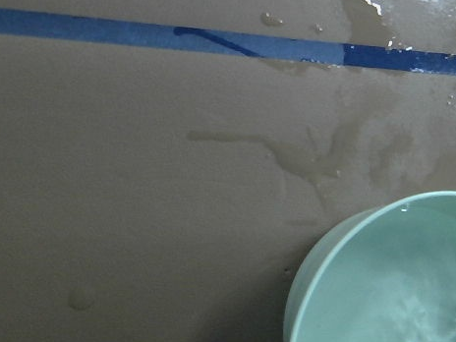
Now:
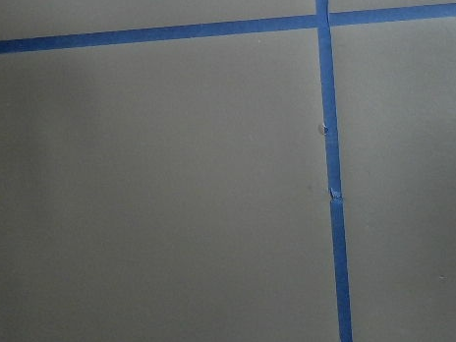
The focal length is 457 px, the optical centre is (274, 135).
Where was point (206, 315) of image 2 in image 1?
out of view
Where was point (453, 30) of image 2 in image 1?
[65, 67]
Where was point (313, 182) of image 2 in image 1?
out of view
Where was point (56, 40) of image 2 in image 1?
out of view
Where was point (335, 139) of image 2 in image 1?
out of view
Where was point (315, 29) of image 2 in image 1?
out of view
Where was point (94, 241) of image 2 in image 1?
out of view
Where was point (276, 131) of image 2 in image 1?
out of view
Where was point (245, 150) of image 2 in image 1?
out of view
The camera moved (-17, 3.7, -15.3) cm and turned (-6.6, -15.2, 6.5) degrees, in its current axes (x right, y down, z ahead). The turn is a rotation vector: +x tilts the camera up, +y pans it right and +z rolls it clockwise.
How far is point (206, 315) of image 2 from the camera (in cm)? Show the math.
Same point in image 1: out of view, so can't triangulate
Depth by eye ~ 35.7 cm
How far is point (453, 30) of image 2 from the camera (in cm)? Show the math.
Same point in image 1: (65, 67)
Lens distortion: small
Without the rotation = (65, 67) rotated by (6.6, 15.2, -6.5) degrees = (187, 36)
Disparity in x = 187 - 453 = -266 px
Pixels from centre = 187 - 274 = -87 px
Depth = (focal length * move right - pixels from centre * move ahead) / disparity = (457 * (-17) - (-87) * (-15.3)) / (-266) = (-7769 - 1331.1) / (-266) = -9100.1 / (-266) = 34.2 cm
